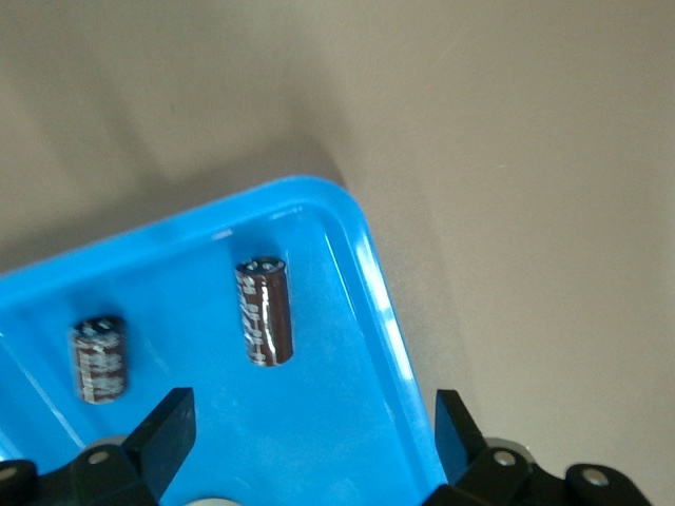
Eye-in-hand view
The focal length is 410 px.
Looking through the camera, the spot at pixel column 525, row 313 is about 28.9 cm away.
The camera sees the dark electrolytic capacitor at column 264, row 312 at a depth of 23.4 cm.
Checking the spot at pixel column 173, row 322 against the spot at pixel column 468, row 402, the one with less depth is the spot at pixel column 173, row 322.
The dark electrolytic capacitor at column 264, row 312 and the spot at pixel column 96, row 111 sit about 14.2 cm from each other.
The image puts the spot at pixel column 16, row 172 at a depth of 22.5 cm.
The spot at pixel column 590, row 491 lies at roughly 9.1 cm from the camera.
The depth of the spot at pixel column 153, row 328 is 26.0 cm.
